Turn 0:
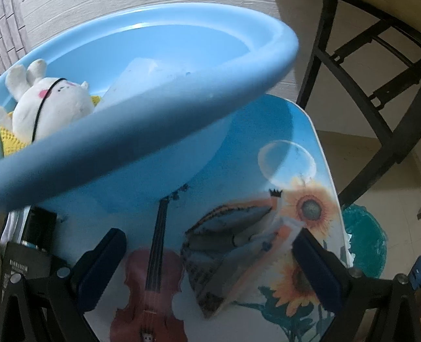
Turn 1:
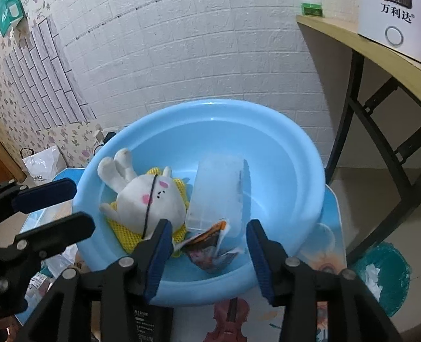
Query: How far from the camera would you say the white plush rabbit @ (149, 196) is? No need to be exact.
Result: ~202 mm.
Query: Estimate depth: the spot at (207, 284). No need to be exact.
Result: ~108 mm.
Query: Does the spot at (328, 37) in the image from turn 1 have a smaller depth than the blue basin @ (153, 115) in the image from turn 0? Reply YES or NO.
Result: NO.
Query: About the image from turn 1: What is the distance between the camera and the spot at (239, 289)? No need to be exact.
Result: ~101 mm.
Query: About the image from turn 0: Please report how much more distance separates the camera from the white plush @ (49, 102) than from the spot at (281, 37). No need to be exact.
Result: ~31 mm.
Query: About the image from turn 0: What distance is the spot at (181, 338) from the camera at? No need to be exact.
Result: ~78 mm.
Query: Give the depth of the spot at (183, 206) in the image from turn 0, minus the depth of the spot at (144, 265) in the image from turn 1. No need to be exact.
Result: 52 mm.
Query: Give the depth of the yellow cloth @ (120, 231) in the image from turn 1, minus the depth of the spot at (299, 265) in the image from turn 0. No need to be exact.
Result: 84 mm.
